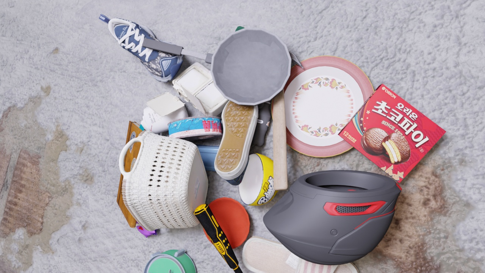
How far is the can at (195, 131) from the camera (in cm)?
83.5
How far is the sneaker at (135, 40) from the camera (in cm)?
88.3
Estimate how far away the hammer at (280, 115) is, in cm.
76.6
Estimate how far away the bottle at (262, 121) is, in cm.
82.6
